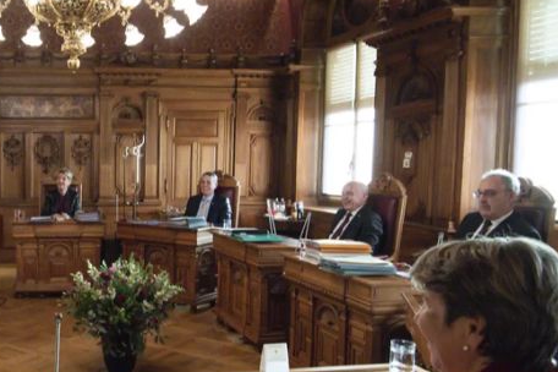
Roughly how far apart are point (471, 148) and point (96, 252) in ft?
12.0

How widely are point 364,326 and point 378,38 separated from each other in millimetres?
3408

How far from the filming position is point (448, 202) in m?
5.16

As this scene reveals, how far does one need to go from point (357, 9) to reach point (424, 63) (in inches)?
75.4

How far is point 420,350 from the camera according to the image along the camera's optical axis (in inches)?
129

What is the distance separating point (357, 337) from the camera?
3.37m

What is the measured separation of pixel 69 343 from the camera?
459 cm

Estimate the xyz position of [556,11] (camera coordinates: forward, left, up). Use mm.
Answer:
(4596, -1905, 1224)

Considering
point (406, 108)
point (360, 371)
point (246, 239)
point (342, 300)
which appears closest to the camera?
point (360, 371)

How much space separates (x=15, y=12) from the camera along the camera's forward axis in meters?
7.59

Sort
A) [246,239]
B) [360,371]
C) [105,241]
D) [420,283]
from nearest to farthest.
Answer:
1. [420,283]
2. [360,371]
3. [246,239]
4. [105,241]

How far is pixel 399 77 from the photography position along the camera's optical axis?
5.86m

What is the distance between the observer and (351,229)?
4.53 metres

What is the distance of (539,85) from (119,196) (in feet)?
16.7

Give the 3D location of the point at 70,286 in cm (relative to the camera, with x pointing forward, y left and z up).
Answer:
(588, 212, -103)

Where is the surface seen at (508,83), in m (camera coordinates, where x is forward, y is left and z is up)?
(4.93, -1.71, 0.78)

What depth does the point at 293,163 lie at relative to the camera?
7.98 meters

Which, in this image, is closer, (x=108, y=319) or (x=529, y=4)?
(x=108, y=319)

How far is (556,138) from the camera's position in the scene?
4590 millimetres

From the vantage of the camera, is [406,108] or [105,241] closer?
[406,108]

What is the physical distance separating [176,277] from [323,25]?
3814 mm

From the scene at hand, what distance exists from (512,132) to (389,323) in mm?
2322

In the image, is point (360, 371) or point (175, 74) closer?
point (360, 371)
